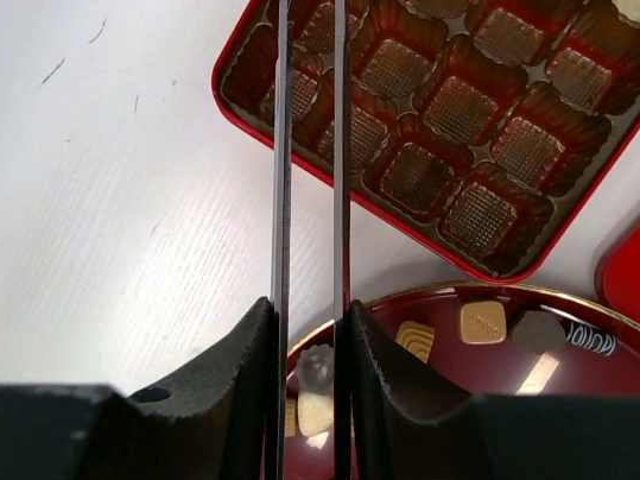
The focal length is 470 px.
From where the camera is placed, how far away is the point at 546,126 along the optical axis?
25.0 centimetres

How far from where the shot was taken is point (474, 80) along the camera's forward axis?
0.256m

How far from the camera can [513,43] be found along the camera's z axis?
256 millimetres

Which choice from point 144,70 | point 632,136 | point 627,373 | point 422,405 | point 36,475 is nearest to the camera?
point 36,475

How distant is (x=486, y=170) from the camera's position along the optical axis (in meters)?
0.242

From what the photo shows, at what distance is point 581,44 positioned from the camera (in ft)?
0.805

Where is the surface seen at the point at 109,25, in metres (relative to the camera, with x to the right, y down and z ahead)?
(-0.136, -0.139, 0.303)

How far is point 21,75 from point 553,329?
370 millimetres

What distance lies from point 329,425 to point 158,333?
0.415 ft

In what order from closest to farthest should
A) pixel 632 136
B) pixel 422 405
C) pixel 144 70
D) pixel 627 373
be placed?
pixel 422 405 → pixel 632 136 → pixel 627 373 → pixel 144 70

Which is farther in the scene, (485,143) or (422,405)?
(485,143)

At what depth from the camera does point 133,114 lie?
30.2 centimetres

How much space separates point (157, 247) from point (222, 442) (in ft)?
0.844

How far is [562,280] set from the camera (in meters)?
0.259

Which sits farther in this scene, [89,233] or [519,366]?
[89,233]

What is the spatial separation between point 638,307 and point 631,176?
71 mm

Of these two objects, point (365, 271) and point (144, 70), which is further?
point (144, 70)

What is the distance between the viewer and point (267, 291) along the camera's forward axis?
29.0cm

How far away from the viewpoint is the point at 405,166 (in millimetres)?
267

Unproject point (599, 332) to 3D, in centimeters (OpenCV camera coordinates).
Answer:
(15.1, 5.0, 24.8)

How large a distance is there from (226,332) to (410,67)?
194 millimetres

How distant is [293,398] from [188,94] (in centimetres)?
20.0

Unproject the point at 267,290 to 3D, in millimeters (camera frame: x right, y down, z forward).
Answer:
(-33, 32, 290)
